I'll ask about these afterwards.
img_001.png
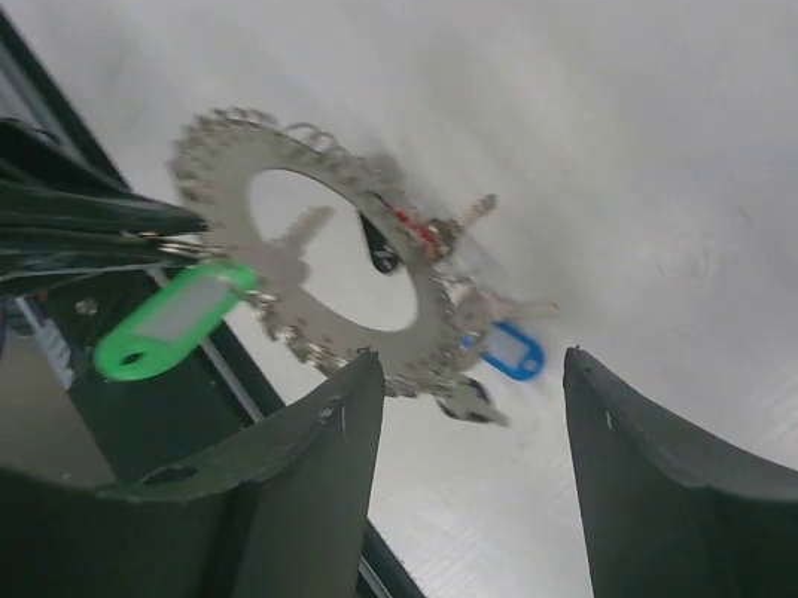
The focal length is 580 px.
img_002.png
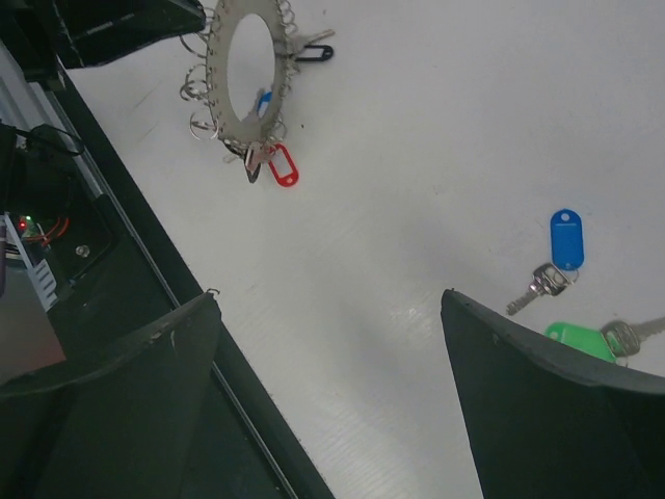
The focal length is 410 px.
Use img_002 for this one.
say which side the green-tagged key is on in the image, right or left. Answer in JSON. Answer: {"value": "right"}
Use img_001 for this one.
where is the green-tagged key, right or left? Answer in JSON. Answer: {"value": "left"}
